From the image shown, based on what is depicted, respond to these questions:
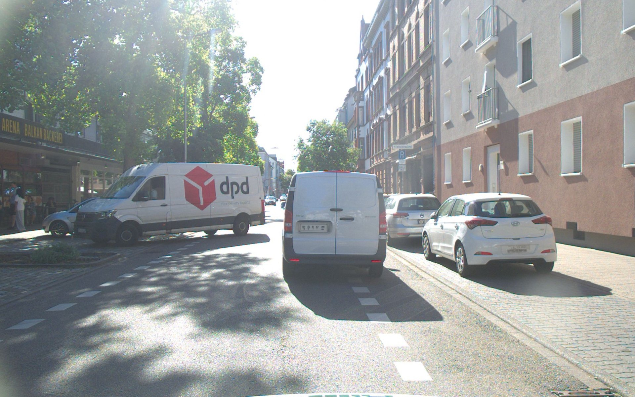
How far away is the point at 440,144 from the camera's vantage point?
27104 mm

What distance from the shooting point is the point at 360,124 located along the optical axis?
59.3m

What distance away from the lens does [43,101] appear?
21.6 metres

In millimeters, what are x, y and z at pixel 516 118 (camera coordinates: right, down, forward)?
(6426, -2417, 17733)

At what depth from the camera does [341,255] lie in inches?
359

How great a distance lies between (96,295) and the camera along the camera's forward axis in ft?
27.8

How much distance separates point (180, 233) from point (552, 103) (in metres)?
12.0

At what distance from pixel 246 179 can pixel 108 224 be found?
219 inches

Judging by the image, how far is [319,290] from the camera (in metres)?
8.56

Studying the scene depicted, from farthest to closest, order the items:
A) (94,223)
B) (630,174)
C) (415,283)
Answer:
(94,223)
(630,174)
(415,283)

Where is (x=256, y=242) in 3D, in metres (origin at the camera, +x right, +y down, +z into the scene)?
(-2.10, 1.42, 16.82)

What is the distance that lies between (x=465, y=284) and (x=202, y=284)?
4.50m

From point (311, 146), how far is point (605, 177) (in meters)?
35.5

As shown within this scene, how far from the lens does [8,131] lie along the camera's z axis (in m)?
21.7

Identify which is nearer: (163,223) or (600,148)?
(600,148)

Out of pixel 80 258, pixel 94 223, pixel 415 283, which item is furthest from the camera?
pixel 94 223

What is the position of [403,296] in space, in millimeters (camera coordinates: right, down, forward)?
(1225, 1453, 8044)

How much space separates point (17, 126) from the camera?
22.3 m

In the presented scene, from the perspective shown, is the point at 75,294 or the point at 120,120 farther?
the point at 120,120

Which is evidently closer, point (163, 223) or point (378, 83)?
point (163, 223)

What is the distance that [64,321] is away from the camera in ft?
22.3

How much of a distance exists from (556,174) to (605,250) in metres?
2.93

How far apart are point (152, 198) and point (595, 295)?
12610mm
